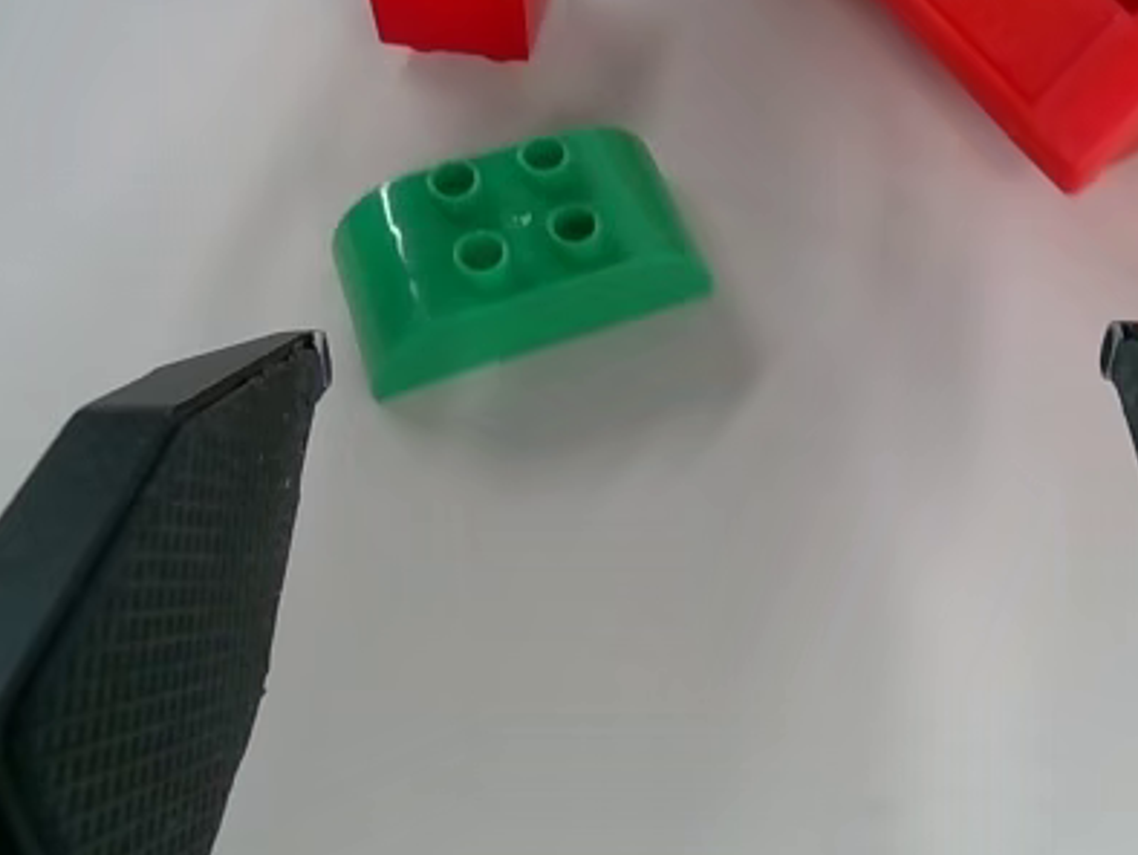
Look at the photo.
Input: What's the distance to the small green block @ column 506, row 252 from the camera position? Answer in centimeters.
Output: The camera is 18.7 cm from the small green block @ column 506, row 252.
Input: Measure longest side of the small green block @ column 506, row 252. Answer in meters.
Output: I make the small green block @ column 506, row 252 about 0.057 m.
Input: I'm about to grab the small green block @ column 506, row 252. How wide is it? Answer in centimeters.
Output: 3.5 cm, roughly.
